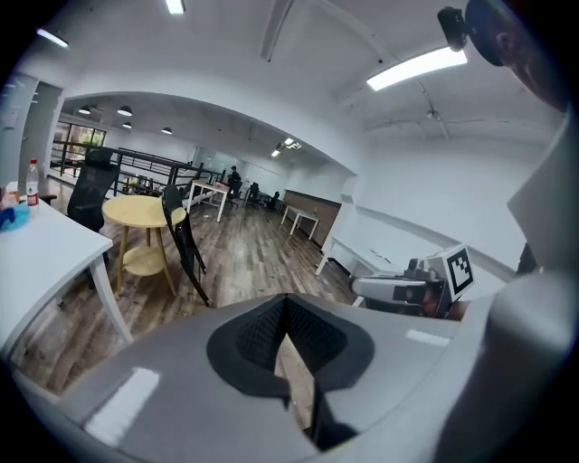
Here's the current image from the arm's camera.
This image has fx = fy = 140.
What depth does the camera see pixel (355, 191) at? 2.80 metres
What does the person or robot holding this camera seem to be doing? Moving a gripper through an office
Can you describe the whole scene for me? A gripper with dark, textured fingers is in the foreground of a wide, white-walled room with a wood-look floor. White tables, a round yellow table and black chairs stand around the room, and a bottle with a red cap sits on the table at the left. On the right is another device carrying a black-and-white square marker.
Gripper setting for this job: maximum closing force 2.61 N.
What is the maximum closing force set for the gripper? The maximum closing force is 2.61 N.
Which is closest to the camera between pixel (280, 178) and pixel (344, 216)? pixel (344, 216)
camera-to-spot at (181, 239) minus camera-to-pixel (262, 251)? -1.68 metres
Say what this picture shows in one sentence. It is a fisheye view from a gripper in a bright, open office-like room with tables, black chairs and a wood-look floor.
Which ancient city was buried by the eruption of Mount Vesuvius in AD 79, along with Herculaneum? Pompeii
